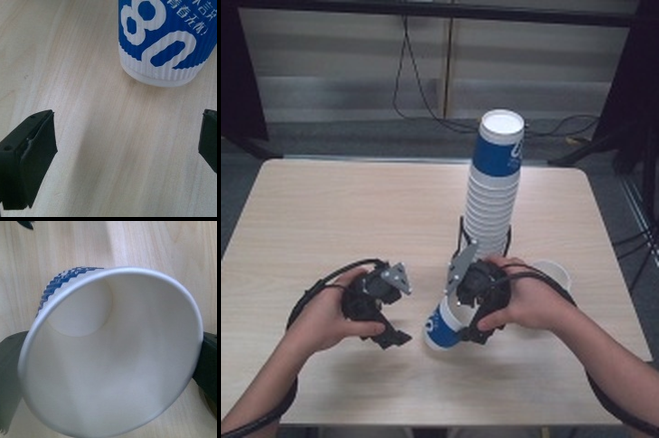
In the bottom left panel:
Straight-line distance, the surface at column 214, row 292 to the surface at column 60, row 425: 18.0 centimeters.
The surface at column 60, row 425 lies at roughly 8.1 centimeters from the camera.
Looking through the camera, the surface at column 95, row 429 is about 8.9 centimeters away.
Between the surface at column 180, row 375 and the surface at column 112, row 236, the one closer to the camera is the surface at column 180, row 375.
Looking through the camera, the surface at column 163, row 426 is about 17.6 centimeters away.
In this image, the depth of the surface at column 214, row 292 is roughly 19.3 centimeters.
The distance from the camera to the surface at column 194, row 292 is 19.0 centimeters.
